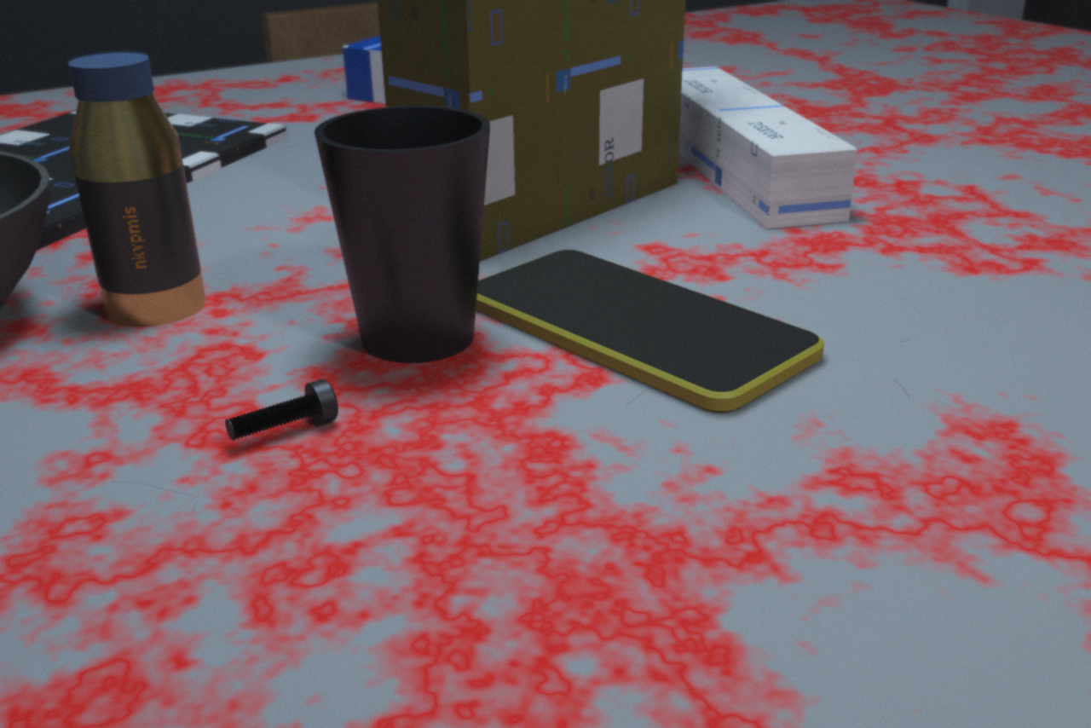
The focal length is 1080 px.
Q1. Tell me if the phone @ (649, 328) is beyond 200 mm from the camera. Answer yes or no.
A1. Yes

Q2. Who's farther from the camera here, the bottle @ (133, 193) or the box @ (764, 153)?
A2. The box

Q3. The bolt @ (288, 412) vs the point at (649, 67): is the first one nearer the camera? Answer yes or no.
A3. Yes

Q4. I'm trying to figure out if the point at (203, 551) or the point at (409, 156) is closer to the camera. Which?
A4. The point at (203, 551)

